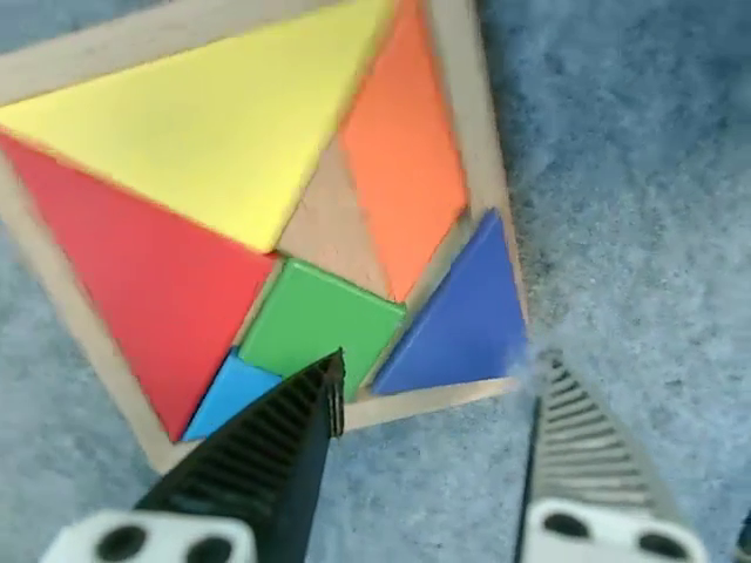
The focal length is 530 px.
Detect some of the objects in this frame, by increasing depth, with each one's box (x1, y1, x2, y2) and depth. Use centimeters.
- yellow triangle block: [0, 0, 392, 252], 12.0 cm
- orange parallelogram block: [340, 0, 467, 300], 12.4 cm
- wooden puzzle tray: [0, 0, 527, 472], 12.6 cm
- red triangle block: [0, 133, 273, 440], 13.8 cm
- green square block: [239, 259, 405, 399], 14.3 cm
- blue triangle block: [372, 211, 526, 394], 14.9 cm
- blue triangle block: [182, 348, 282, 441], 15.2 cm

